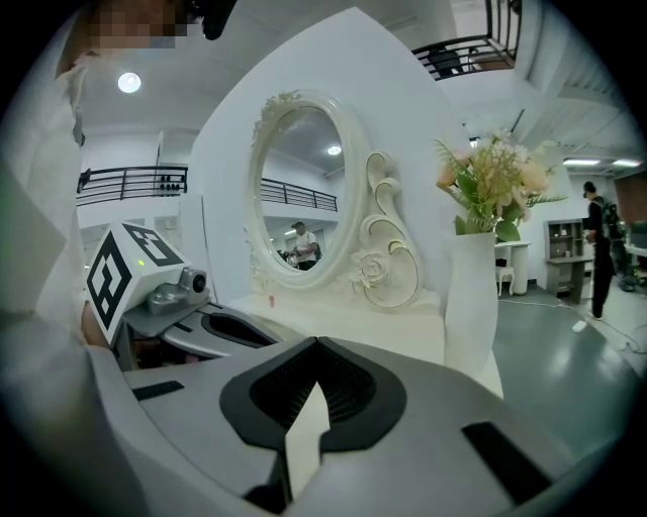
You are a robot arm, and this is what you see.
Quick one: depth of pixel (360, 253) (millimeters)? It's roughly 317 mm from the lens.
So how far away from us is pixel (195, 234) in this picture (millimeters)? Pixel (195, 234) sits about 1402 mm away.
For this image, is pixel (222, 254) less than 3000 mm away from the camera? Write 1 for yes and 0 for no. 1
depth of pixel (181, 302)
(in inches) It's about 4.0 in away.
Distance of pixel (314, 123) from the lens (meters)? Maybe 0.371 m.
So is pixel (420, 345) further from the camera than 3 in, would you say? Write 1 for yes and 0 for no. 1
